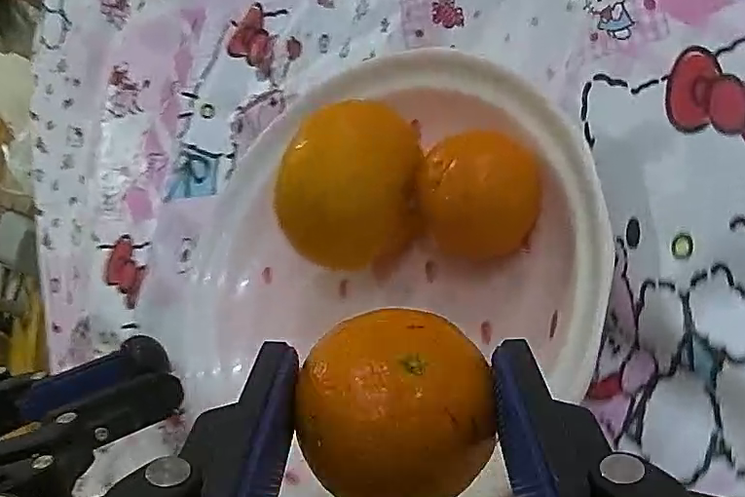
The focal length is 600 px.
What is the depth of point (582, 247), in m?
0.177
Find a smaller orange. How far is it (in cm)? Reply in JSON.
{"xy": [480, 184], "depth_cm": 19.4}
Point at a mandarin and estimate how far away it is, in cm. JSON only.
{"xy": [394, 395], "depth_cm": 10.1}
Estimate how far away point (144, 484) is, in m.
0.071
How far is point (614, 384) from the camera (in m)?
0.170
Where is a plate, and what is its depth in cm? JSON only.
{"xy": [545, 294], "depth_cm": 19.4}
